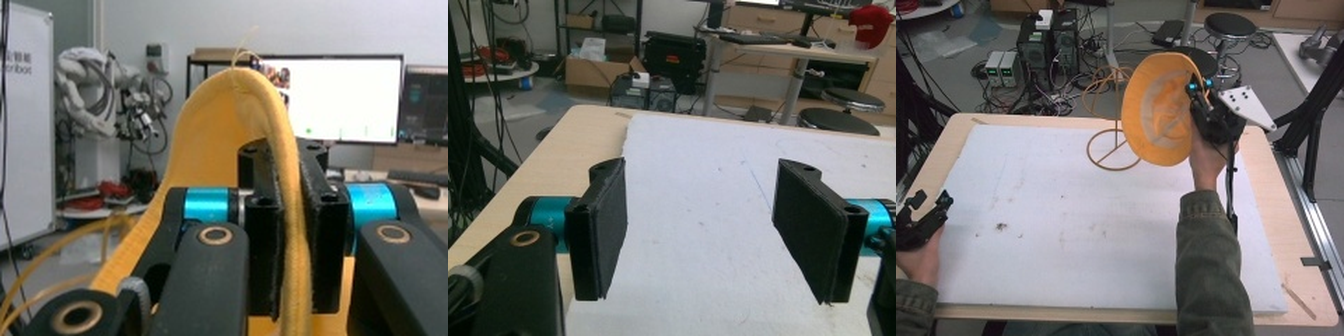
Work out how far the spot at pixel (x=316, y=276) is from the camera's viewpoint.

About 0.3 feet.

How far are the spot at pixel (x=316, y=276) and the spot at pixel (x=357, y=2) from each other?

About 10.2 feet.

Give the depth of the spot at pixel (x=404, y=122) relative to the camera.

About 5.4 feet.

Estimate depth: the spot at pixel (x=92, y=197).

About 9.5 feet.

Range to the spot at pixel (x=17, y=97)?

About 7.1 feet.

